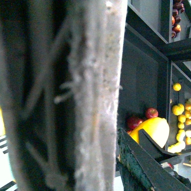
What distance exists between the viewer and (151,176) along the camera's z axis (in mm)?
64

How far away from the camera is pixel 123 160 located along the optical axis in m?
0.09

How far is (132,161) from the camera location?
7.7 cm

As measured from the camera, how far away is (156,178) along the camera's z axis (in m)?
0.06

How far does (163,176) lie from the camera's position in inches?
2.57

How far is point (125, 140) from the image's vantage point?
86mm
